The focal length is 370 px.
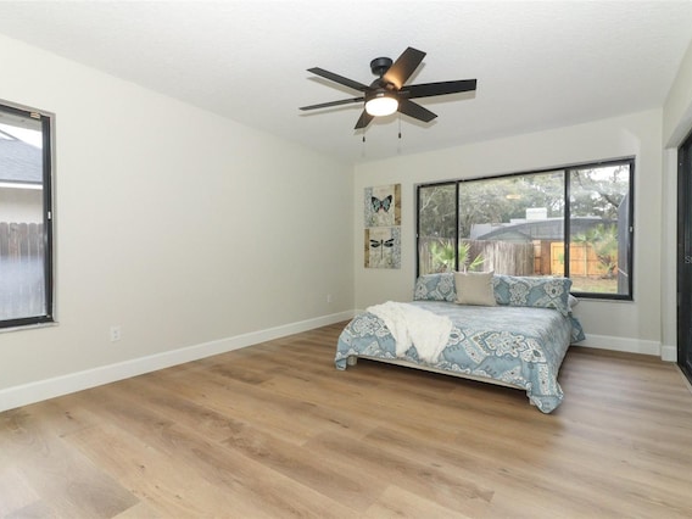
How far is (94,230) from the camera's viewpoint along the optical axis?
10.3ft

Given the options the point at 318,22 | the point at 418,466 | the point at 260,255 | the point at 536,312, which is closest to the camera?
the point at 418,466

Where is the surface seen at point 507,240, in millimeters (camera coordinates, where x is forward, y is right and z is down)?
(5161, 2240, -263)

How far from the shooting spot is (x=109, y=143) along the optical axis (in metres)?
3.24

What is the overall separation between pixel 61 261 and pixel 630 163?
5.89 m

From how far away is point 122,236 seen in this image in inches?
131

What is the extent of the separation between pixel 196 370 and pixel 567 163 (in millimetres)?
4898

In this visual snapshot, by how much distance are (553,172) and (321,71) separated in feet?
12.2

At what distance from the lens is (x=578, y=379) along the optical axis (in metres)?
3.37

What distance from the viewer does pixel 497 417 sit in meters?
2.59

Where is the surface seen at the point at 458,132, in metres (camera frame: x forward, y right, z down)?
(4.74, 1.44, -1.63)

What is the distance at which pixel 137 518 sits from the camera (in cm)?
158

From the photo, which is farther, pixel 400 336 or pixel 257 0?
pixel 400 336

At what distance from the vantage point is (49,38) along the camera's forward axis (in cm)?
268

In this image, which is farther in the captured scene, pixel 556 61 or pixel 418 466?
pixel 556 61

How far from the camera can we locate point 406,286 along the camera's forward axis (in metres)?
5.95

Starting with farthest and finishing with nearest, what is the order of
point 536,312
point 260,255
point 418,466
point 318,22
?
1. point 260,255
2. point 536,312
3. point 318,22
4. point 418,466

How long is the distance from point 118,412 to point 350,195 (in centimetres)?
469

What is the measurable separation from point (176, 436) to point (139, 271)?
179 centimetres

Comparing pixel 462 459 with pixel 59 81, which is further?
pixel 59 81

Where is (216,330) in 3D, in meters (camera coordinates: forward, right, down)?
(4.18, -1.49, 0.81)

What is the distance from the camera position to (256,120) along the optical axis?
14.1ft

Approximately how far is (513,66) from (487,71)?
20 centimetres
